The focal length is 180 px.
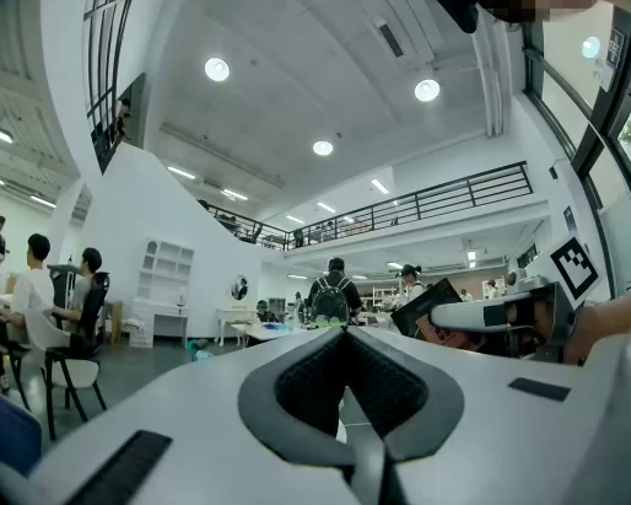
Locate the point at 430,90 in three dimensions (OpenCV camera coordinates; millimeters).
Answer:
(2492, -3715, 2828)

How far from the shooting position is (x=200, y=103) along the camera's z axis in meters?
4.680

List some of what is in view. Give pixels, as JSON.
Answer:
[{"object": "tea bag", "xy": [445, 333]}]

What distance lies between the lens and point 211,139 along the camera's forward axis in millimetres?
6307

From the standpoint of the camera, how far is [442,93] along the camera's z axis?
3543 mm

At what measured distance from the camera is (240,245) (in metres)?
5.316

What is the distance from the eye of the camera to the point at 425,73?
3.162 m

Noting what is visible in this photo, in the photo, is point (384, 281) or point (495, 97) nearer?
point (495, 97)

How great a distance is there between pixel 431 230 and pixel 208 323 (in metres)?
6.113

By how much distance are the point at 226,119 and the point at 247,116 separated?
2.693ft

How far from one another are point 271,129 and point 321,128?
1.780 metres

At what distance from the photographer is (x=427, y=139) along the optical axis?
4.585 meters

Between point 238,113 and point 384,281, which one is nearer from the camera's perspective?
point 238,113

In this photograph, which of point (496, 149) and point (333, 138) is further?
point (333, 138)

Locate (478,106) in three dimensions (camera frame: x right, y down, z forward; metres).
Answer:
(4.764, -4.432, 3.317)

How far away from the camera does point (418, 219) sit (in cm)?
463.1

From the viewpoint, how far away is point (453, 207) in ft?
13.270

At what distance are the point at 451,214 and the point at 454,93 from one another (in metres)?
3.838
